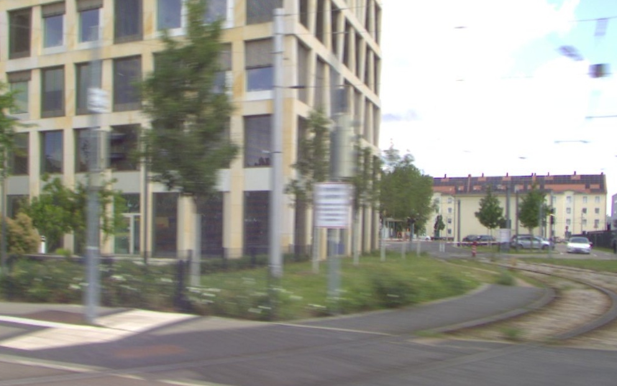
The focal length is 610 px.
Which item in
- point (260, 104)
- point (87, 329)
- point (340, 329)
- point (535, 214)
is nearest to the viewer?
point (87, 329)

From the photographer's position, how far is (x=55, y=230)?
32779 mm

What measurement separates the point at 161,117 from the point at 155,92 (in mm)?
564

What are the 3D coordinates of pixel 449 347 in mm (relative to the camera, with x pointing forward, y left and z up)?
(8255, -1841, -1967)

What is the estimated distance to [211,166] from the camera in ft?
40.4

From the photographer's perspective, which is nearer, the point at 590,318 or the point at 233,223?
the point at 590,318

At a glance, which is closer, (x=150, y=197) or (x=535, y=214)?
(x=150, y=197)

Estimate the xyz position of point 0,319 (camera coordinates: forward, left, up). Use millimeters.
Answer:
(8353, 4493, -1772)

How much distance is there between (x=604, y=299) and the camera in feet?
52.9

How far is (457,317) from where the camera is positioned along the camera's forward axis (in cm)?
1117

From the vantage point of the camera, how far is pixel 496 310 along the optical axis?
12.5 meters

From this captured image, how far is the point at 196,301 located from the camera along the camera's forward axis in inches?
411

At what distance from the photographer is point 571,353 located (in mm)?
8193

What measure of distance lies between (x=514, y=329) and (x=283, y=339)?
3756 mm

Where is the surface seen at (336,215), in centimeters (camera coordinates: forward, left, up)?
(1121, -48, -41)

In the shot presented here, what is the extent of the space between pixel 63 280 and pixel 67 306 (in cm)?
162

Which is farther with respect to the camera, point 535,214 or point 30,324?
point 535,214

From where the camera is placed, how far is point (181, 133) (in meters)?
12.2

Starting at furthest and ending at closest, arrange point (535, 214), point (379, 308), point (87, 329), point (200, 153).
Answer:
1. point (535, 214)
2. point (200, 153)
3. point (379, 308)
4. point (87, 329)

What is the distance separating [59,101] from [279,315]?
30.2 metres

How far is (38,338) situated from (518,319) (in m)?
8.51

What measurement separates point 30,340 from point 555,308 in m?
10.8

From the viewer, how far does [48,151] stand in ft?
117
